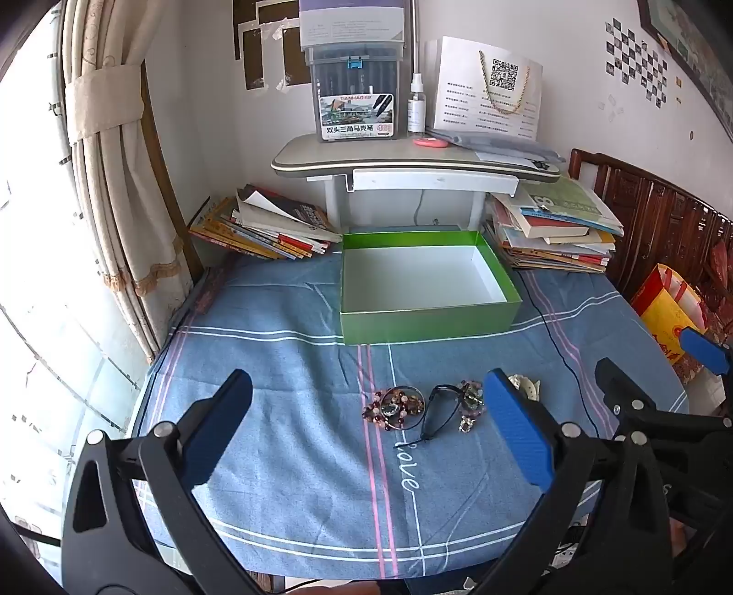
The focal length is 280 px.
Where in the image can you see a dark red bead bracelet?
(394,405)

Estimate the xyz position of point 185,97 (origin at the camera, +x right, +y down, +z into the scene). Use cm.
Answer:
(-40.5, -43.5, 41.9)

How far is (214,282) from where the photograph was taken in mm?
542

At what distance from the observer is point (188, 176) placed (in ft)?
1.613

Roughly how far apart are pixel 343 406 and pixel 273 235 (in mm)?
362

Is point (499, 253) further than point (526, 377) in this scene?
Yes

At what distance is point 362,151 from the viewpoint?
0.383 metres

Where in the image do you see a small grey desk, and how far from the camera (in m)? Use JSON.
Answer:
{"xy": [412, 160], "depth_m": 0.351}

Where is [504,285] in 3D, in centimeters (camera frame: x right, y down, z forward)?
(23.3, -0.9, 43.7)

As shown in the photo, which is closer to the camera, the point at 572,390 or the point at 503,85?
the point at 572,390

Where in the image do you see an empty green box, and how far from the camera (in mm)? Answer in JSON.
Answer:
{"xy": [426, 284], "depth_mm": 520}

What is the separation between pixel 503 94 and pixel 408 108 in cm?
19.3

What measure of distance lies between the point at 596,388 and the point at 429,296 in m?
0.347

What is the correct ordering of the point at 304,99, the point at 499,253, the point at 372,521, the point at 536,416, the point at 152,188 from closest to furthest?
1. the point at 536,416
2. the point at 372,521
3. the point at 152,188
4. the point at 304,99
5. the point at 499,253

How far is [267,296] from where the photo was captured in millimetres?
505

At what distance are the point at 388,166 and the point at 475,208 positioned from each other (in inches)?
14.24

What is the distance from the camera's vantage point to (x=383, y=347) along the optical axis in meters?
0.423

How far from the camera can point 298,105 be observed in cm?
49.6

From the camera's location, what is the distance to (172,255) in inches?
15.63

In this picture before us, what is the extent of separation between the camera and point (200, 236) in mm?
502
